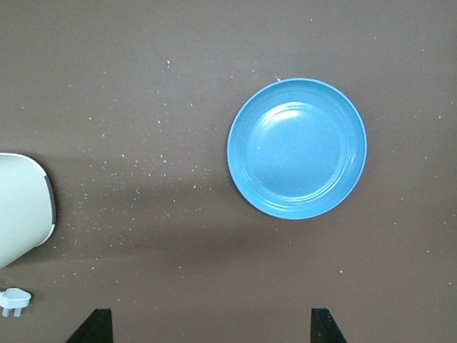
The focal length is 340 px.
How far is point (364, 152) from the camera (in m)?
0.479
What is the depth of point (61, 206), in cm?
48.9
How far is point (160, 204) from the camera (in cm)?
50.0
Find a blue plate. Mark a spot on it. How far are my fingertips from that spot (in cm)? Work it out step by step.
Where the fingertips would meet: pixel (213, 316), depth ~ 16.4 cm
Blue plate: pixel (297, 140), depth ~ 49.0 cm
Forward = object depth - fingertip depth = 49.0 - 16.4 = 32.6 cm
Right of the fingertips ~ 10.2 cm
Down from the fingertips ~ -13.1 cm
Total distance = sqrt(forward**2 + right**2 + down**2) = sqrt(32.6**2 + 10.2**2 + (-13.1)**2) = 36.6 cm
